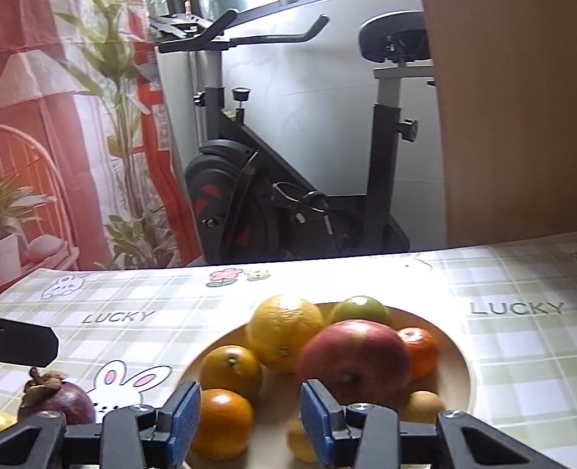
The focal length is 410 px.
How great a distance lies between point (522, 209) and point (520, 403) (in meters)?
0.37

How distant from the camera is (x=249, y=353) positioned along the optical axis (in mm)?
264

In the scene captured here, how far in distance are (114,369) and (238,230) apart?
3.389 ft

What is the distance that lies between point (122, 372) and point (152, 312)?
0.356ft

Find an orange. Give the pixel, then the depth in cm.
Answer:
(222,423), 20.9 cm

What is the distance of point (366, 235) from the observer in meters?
1.08

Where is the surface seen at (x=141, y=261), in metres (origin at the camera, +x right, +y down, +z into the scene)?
(-0.399, 0.070, 1.088)

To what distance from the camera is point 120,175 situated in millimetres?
1024

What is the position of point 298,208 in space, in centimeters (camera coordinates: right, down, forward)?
(2.3, -5.9, 94.1)

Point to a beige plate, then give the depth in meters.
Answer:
(466, 383), 0.221 meters

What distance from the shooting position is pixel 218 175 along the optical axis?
1325 millimetres

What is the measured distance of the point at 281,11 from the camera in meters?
1.29

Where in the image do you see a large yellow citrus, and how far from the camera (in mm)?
[284,327], 268 mm

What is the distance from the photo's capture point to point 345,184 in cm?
140.7

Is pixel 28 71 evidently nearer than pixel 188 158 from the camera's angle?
Yes

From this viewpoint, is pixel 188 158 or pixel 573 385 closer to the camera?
pixel 573 385

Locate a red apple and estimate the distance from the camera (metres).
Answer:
[355,358], 0.214 metres

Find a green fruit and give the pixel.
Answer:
[358, 310]

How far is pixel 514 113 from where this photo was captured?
47.6cm

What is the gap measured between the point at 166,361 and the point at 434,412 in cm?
23.1

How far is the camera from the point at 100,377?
12.72 inches

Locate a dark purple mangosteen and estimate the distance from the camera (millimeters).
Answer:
(58, 401), 224 millimeters

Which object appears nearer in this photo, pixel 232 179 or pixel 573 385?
pixel 573 385
